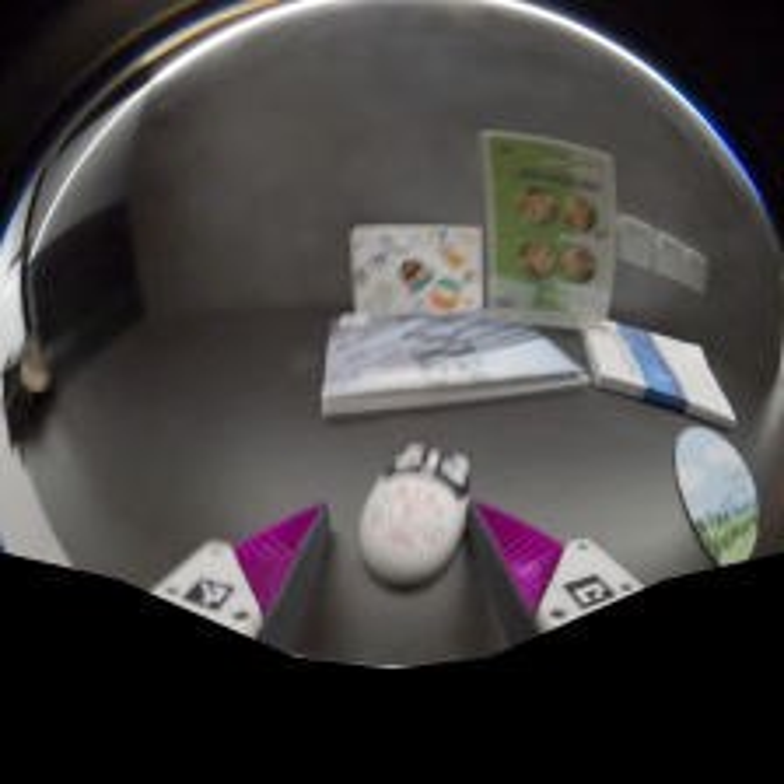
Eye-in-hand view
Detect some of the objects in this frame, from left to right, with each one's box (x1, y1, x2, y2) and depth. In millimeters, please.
white book: [322, 312, 588, 416], 353 mm
white patterned card: [350, 224, 483, 315], 467 mm
white computer mouse: [360, 444, 469, 584], 163 mm

